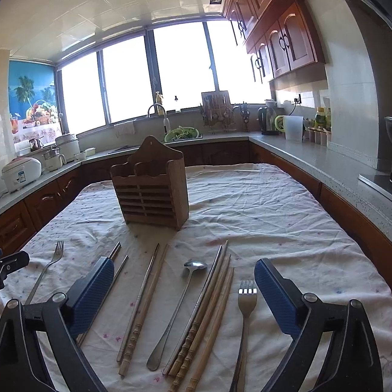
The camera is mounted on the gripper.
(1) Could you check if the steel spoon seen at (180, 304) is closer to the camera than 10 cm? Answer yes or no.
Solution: no
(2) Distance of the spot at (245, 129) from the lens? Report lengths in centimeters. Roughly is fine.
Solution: 162 cm
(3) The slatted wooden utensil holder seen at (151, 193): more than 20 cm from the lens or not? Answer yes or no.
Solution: yes
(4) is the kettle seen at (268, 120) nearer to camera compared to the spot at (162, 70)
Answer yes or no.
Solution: yes
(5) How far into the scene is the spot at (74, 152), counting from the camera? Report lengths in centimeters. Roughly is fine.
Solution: 157 cm
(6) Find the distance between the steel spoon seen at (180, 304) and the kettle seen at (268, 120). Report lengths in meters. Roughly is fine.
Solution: 1.42 m
